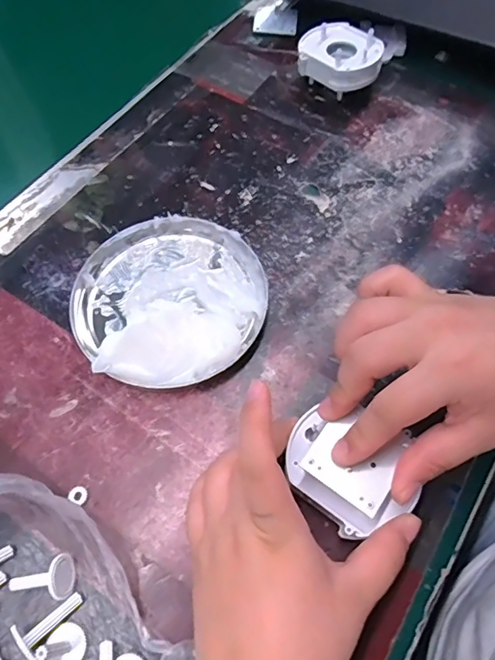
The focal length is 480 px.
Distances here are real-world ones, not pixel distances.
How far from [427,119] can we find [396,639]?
0.39m

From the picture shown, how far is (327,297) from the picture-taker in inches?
12.92

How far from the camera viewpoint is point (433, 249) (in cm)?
34.5

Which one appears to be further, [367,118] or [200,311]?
[367,118]

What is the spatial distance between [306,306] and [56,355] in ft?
0.56

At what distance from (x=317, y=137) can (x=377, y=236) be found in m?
0.11

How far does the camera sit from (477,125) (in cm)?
40.6

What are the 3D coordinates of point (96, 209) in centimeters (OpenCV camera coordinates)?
(-11.7, -9.4, 37.0)

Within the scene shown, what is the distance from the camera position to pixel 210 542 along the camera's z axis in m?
0.23

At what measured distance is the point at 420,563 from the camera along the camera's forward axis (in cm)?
25.3

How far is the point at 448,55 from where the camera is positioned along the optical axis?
0.43 m

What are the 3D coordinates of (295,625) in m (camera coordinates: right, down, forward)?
(0.019, 0.119, 0.191)

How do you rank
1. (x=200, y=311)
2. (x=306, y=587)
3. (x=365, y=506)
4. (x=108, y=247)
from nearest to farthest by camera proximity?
1. (x=306, y=587)
2. (x=365, y=506)
3. (x=200, y=311)
4. (x=108, y=247)

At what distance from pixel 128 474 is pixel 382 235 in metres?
0.24

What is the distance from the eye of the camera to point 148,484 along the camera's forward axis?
0.902 ft

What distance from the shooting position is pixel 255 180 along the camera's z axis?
1.249 feet

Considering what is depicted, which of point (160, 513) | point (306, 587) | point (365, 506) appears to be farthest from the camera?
point (160, 513)

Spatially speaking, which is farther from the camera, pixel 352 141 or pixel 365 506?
pixel 352 141

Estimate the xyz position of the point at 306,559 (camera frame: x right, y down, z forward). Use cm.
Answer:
(2.6, 9.9, 20.5)

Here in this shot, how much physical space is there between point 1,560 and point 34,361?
0.12 m

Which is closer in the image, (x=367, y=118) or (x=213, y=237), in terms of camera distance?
(x=213, y=237)

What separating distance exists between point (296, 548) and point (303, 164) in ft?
0.96

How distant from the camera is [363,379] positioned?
0.737 ft
